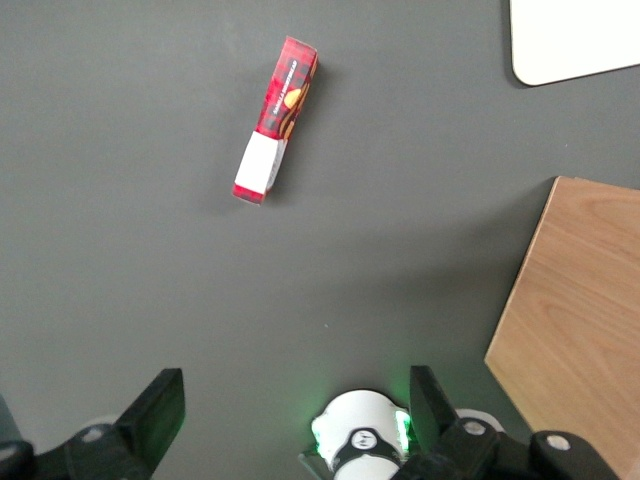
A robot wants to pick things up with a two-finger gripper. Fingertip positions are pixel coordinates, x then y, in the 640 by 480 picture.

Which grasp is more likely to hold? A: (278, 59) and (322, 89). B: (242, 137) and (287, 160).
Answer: B

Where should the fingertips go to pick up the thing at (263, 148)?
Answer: [[253, 116], [291, 132]]

